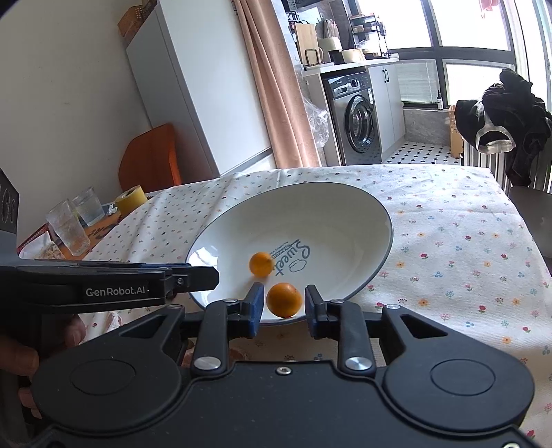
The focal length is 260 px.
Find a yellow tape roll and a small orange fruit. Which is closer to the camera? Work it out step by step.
Yellow tape roll: pixel (131, 200), depth: about 53.4 cm
Small orange fruit: pixel (260, 263), depth: about 24.4 cm
Comparison: 24.4 < 53.4
Answer: small orange fruit
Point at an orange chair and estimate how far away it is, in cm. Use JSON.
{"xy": [151, 161], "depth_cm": 112.2}
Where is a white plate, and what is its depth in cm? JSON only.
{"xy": [345, 210], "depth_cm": 27.6}
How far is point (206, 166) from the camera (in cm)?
106.9
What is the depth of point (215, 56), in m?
0.89
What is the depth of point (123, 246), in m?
0.41
